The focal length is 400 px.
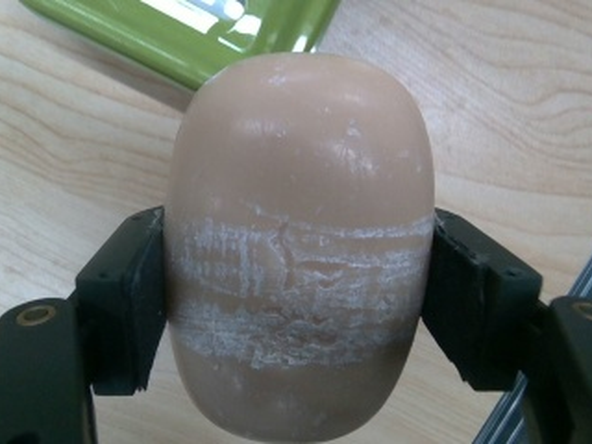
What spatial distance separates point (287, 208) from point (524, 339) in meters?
0.047

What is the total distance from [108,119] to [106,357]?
0.104m

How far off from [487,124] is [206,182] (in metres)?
0.129

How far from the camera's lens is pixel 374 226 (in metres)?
0.067

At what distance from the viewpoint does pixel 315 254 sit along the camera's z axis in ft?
0.217

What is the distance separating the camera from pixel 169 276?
7.5cm

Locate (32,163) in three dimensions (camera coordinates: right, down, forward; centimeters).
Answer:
(-9.9, -2.2, 14.3)

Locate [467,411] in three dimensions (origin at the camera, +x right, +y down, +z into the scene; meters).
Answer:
(0.076, 0.084, 0.183)

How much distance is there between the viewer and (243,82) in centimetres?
6.7

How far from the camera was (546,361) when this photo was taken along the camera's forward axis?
0.068 meters

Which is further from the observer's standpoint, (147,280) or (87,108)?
(87,108)

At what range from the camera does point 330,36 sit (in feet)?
0.474

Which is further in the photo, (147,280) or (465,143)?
(465,143)

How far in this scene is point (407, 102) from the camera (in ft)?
0.236

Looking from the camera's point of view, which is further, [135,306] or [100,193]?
[100,193]

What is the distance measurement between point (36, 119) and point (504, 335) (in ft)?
0.518

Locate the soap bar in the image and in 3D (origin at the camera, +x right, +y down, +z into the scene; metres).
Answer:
(302, 243), at (0.001, 0.003, 0.065)

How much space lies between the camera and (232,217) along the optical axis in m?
0.065
